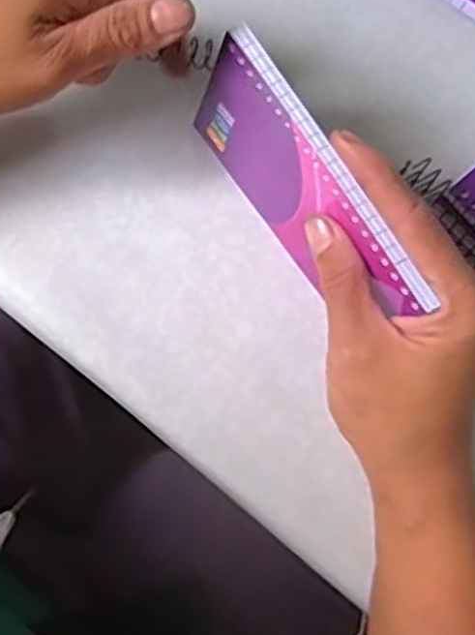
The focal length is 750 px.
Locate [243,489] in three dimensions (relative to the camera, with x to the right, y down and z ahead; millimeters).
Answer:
(2, 73, 339)

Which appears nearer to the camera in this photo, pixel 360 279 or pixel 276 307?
pixel 360 279

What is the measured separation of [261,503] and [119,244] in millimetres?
130

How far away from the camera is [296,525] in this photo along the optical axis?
34.1 cm

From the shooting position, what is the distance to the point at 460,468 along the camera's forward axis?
0.971ft

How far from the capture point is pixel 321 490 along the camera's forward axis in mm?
340

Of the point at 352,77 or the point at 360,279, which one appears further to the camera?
the point at 352,77

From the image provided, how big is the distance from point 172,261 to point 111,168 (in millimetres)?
54

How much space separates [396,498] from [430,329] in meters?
0.07

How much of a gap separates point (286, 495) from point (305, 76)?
0.20 metres

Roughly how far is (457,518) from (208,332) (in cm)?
12.4

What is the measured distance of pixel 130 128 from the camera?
1.170 ft

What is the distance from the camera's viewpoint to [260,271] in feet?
1.15

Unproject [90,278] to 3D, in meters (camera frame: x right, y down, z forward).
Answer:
(-0.067, -0.018, 0.341)

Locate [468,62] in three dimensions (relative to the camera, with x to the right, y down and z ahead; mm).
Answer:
(116, -128, 376)

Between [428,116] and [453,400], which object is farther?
[428,116]

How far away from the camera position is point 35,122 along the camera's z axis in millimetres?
353

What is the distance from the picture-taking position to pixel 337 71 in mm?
365

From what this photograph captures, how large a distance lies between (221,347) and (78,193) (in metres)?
0.10

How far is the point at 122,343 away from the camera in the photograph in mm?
339

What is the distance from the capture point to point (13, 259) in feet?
1.12
